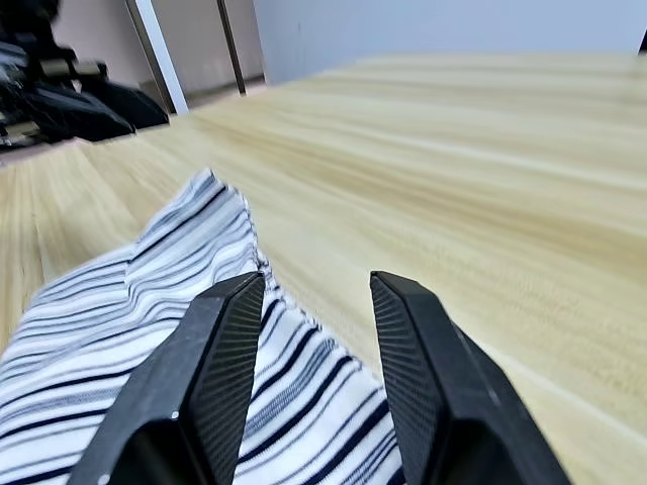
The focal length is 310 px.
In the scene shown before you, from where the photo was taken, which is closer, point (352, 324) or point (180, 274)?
point (352, 324)

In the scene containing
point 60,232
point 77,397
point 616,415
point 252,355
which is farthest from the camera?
point 60,232

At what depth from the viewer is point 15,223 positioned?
35.6cm

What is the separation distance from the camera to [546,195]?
0.249 meters

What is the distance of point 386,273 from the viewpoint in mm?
98

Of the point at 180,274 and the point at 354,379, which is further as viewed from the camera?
the point at 180,274

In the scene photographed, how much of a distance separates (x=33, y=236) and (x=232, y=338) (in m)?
0.381

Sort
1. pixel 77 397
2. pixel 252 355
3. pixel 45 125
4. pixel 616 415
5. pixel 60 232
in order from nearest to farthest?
1. pixel 252 355
2. pixel 616 415
3. pixel 77 397
4. pixel 45 125
5. pixel 60 232

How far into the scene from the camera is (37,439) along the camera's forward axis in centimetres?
14.2

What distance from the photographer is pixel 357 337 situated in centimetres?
16.5

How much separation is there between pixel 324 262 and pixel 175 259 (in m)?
0.117

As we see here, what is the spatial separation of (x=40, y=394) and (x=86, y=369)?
23 millimetres

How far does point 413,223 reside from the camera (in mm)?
243

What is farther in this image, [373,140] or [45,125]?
[373,140]

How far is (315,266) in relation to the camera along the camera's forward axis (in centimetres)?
21.8

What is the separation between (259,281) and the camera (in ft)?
0.317

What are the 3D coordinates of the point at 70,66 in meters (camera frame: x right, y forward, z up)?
(-0.188, 0.224, 0.143)

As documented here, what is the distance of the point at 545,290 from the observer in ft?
0.573

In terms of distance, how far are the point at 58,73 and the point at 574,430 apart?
0.367 m

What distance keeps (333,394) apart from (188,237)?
0.585 feet

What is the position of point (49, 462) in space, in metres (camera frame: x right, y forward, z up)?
(-0.123, 0.134, -0.091)

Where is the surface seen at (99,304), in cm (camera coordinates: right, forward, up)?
(-15.7, 21.6, -3.2)
